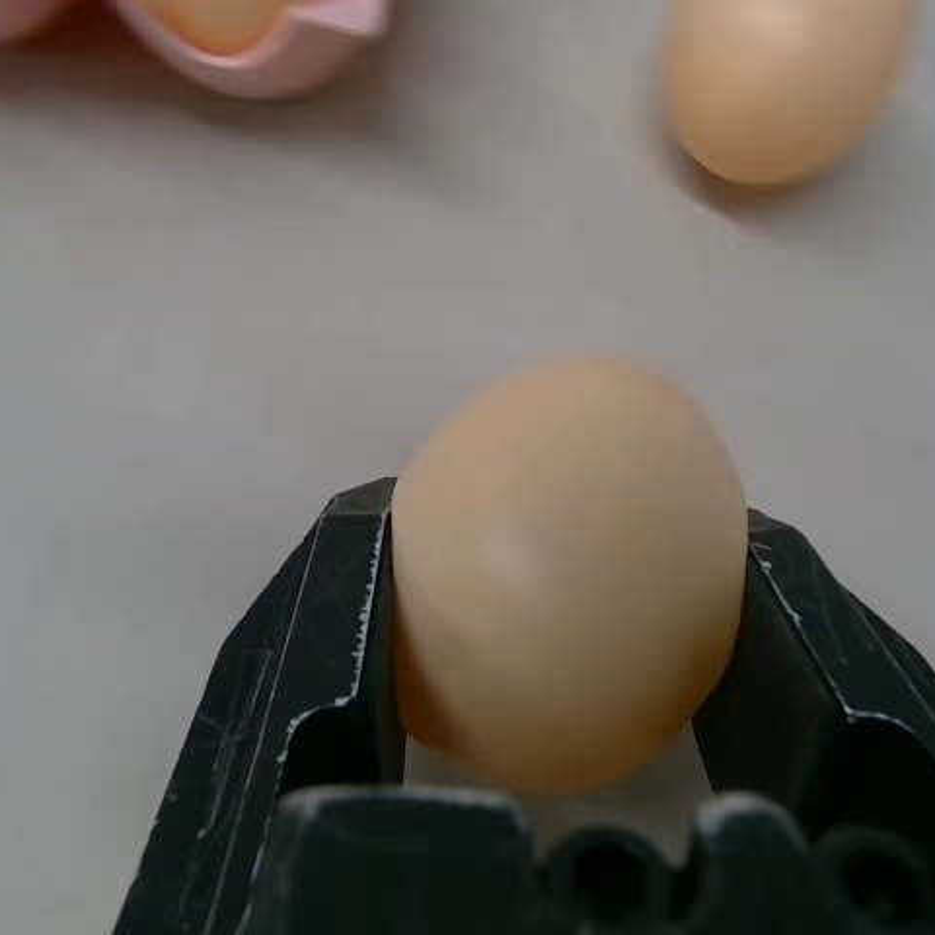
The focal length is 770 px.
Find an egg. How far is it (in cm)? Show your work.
Location: (571, 511)
Endpoints: (569, 361), (569, 791)
Size in the image = 791 - 361 = 430 px
Real size ≈ 4.2 cm
Depth = focal length · real size / size in the image = 770 · 4.2 / 430 = 7.5 cm
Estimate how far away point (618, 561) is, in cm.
6.7
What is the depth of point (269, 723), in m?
0.058
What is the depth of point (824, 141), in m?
0.131
